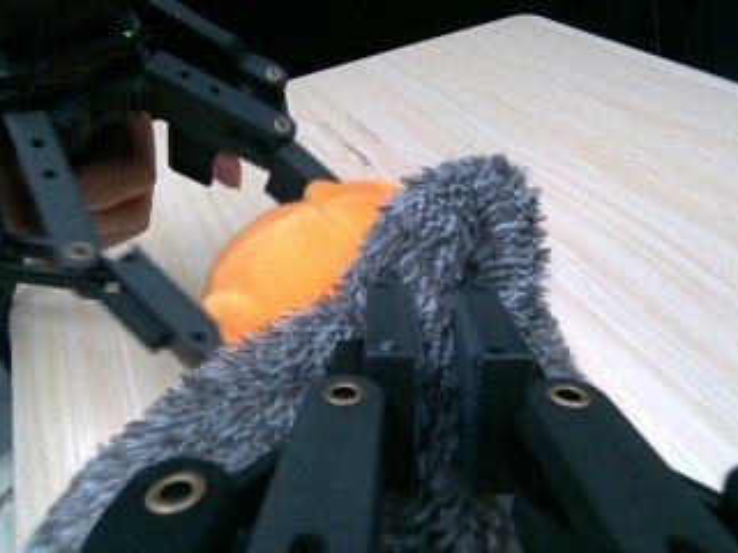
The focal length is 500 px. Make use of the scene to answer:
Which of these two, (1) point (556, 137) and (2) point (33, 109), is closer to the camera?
(2) point (33, 109)

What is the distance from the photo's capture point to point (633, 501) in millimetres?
50

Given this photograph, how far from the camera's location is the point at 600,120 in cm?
41.9

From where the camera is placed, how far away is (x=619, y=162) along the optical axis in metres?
0.372

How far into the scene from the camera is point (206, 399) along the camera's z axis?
9.2cm

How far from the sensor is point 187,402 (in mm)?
93

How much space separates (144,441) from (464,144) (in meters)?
0.368

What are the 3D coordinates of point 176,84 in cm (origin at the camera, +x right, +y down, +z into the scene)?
(-5.9, -5.9, 15.4)

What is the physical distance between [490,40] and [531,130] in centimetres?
21.5

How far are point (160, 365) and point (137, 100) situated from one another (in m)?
0.157

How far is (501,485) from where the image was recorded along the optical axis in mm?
77

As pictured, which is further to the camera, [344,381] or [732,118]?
[732,118]

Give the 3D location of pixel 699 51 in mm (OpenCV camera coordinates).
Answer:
(915, -622, 1361)

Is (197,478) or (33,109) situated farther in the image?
(33,109)

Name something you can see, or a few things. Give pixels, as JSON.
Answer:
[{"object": "ball", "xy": [284, 252]}, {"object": "grey fuzzy cloth", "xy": [464, 213]}]

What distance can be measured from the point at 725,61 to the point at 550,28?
1135mm

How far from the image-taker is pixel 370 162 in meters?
0.401

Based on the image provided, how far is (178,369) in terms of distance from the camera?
26.8 centimetres
